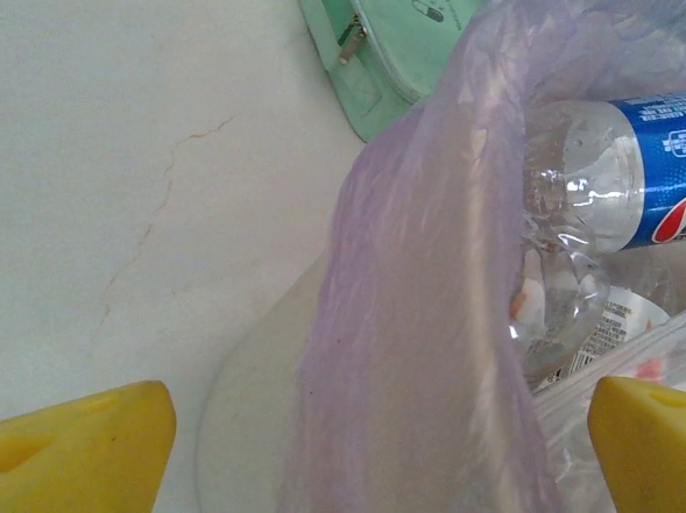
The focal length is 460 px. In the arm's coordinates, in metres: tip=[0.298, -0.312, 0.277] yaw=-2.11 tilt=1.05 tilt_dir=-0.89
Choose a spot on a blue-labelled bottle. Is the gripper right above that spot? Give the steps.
Blue-labelled bottle: pixel (652, 176)
Spot straight below the gripper: (172, 458)
Gap right in the image ≈ 0.087 m
Gap up in the image ≈ 0.072 m
Image right, in the arm's axes = (cos(yaw), sin(yaw)) = (cos(-2.11), sin(-2.11)) = (-0.513, -0.858)
Image up, in the arm's axes = (-sin(yaw), cos(yaw)) = (0.858, -0.513)
Move = gap right × image right + gap up × image up = 0.087 × (-0.513, -0.858) + 0.072 × (0.858, -0.513) = (0.017, -0.112) m
Target = tip + move = (0.298, -0.312) + (0.017, -0.112) = (0.315, -0.424) m
Distance to move = √(0.017² + (-0.112)²) = 0.113 m
Lined up (within 0.02 m)? 0.113 ≥ 0.02, so no
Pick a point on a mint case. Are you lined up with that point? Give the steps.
Mint case: pixel (391, 25)
Spot straight below the gripper: (172, 458)
Gap right in the image ≈ 0.112 m
Gap up in the image ≈ 0.380 m
Image right, in the arm's axes = (cos(yaw), sin(yaw)) = (cos(-2.11), sin(-2.11)) = (-0.513, -0.858)
Image up, in the arm's axes = (-sin(yaw), cos(yaw)) = (0.858, -0.513)
Move = gap right × image right + gap up × image up = 0.112 × (-0.513, -0.858) + 0.380 × (0.858, -0.513) = (0.269, -0.291) m
Target = tip + move = (0.298, -0.312) + (0.269, -0.291) = (0.567, -0.603) m
Distance to move = √(0.269² + (-0.291)²) = 0.396 m
Lined up (within 0.02 m)? 0.396 ≥ 0.02, so no
